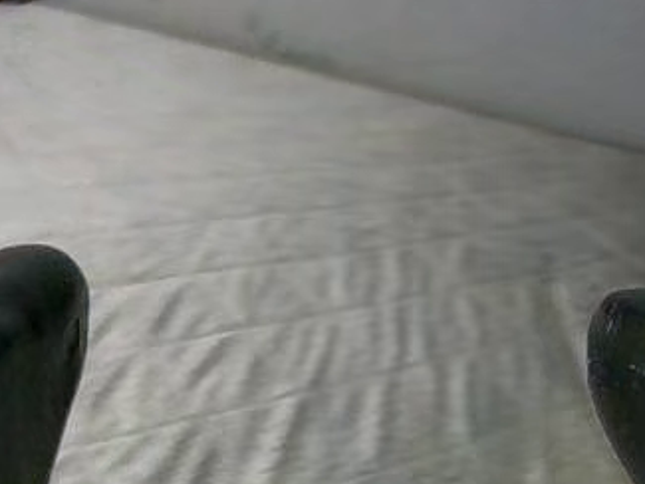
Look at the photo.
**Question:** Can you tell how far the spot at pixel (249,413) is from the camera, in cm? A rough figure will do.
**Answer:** 65 cm

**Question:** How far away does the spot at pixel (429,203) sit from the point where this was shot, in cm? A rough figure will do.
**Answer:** 106 cm

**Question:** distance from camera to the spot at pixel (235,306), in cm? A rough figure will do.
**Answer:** 77 cm

